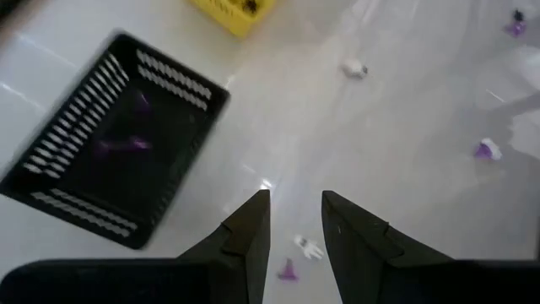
**What's the image-vertical offset of the yellow basket seen at 239,26 from the gripper's line in the wrist camera?
A: up: 8.5 cm
B: down: 8.5 cm**
A

**What direction, left or right, puts the gripper in line with the black basket seen at 99,169?
A: left
B: right**
A

**Tell me how far into the scene the yellow basket seen at 239,26 sits, measured from the camera.
A: 29.5 cm
B: 15.5 cm
C: 8.2 cm
D: 4.3 cm**
A

**What lateral offset separates the yellow basket seen at 239,26 from the gripper's fingertips?
A: right: 4.7 cm
B: left: 4.7 cm**
B

**fingertips to the black basket seen at 99,169, forward component along the tool axis only?
A: 13.8 cm
B: 23.4 cm**
A

